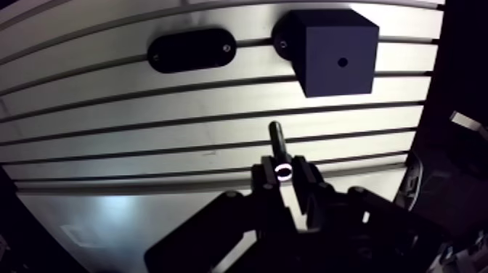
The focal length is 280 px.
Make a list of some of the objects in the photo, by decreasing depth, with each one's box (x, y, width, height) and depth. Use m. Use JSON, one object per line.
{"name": "black oval plate", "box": [147, 28, 90, 45], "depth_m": 0.296}
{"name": "dark box with hole", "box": [273, 9, 106, 88], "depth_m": 0.240}

